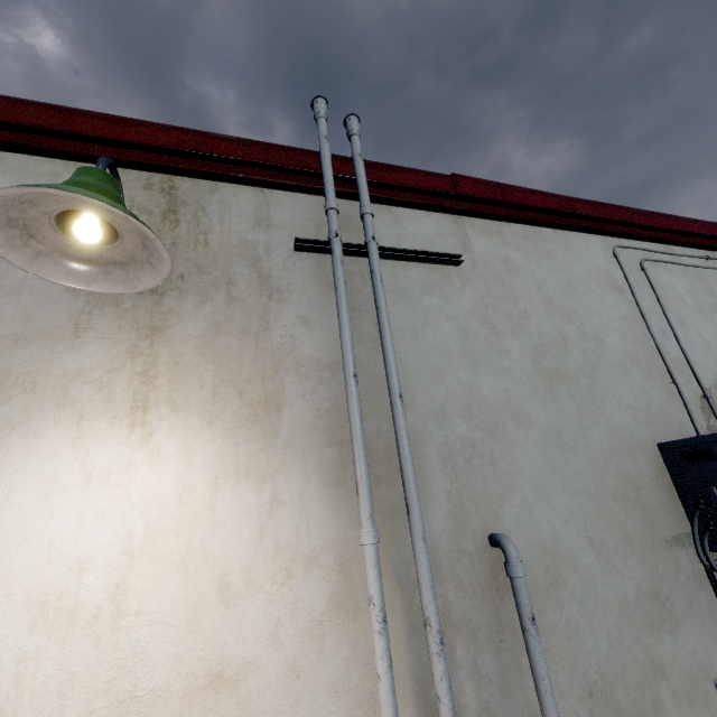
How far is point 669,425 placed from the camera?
2.16 metres

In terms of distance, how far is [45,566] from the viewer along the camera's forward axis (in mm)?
1138

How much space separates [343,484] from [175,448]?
0.67 meters

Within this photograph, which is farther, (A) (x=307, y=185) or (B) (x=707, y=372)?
(B) (x=707, y=372)

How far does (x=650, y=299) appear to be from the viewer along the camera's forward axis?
261 centimetres

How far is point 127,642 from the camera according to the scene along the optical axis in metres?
1.12

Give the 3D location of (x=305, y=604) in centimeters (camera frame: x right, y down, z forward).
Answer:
(-19, 89, 129)

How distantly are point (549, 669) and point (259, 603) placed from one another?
1.19 m

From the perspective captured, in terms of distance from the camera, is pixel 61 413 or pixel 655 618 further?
pixel 655 618

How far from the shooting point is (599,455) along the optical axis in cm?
193

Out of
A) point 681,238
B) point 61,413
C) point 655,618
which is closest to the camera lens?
point 61,413

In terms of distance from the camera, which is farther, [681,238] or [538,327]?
[681,238]

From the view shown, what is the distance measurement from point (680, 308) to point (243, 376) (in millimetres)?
3137

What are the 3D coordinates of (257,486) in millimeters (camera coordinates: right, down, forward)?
(-395, 500, 1398)

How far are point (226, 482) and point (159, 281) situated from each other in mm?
773

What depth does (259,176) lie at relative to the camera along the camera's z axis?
1947 mm

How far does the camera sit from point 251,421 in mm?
1488

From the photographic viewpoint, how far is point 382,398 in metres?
1.70

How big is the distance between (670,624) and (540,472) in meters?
0.87

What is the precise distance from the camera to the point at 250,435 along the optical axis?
1.47 m

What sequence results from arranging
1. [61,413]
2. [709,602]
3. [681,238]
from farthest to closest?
[681,238] > [709,602] > [61,413]

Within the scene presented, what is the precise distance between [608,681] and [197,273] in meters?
2.50

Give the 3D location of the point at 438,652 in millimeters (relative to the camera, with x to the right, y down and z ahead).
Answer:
(277, 1017, 1239)
